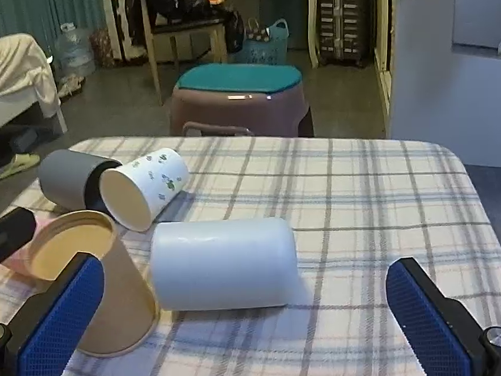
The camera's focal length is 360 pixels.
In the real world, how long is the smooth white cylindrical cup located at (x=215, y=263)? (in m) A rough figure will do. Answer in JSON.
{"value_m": 0.10}
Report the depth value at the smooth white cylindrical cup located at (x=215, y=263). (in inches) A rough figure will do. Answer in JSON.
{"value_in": 10}
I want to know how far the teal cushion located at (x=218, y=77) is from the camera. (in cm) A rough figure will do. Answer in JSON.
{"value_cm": 90}
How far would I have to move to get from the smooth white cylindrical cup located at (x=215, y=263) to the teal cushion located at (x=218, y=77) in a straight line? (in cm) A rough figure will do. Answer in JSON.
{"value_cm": 71}
